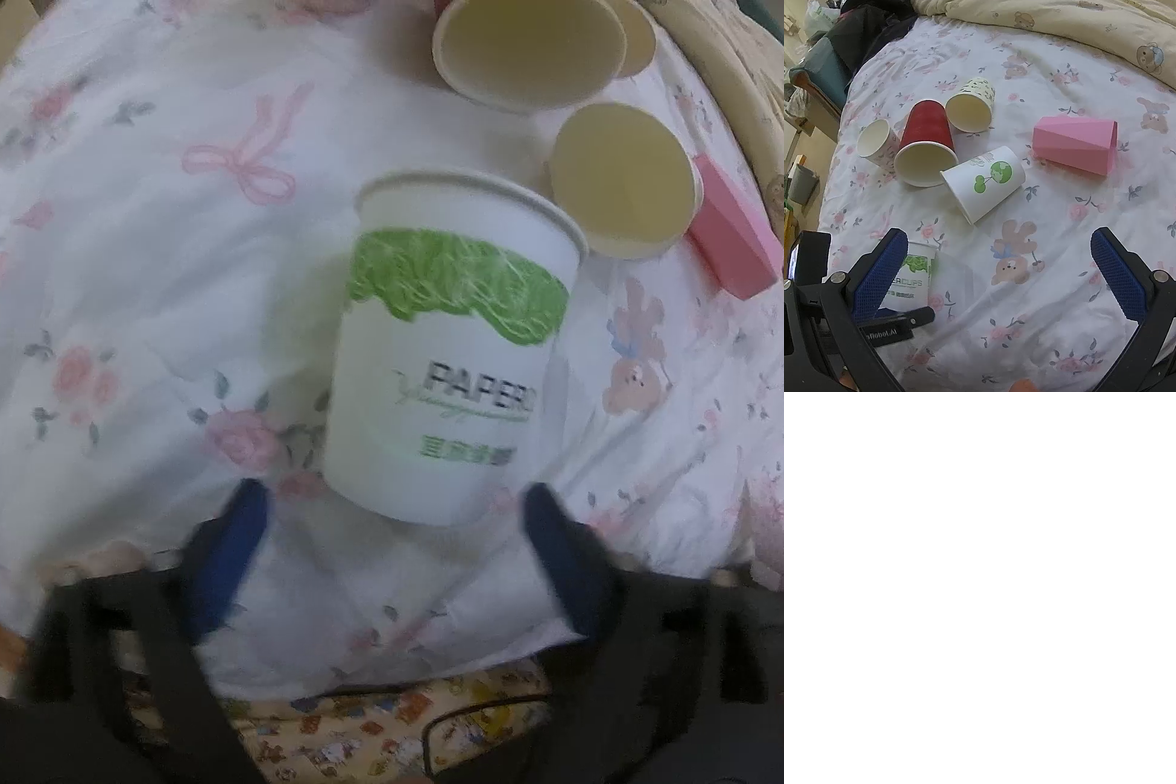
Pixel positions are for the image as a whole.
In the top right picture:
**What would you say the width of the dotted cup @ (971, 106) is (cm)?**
8.3 centimetres

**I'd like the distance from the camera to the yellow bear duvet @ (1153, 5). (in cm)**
30.9 centimetres

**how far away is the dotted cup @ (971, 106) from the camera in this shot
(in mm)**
306 millimetres

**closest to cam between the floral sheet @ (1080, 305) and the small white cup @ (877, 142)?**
the floral sheet

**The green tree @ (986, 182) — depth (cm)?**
23.2 centimetres

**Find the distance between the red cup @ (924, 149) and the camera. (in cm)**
26.7 centimetres

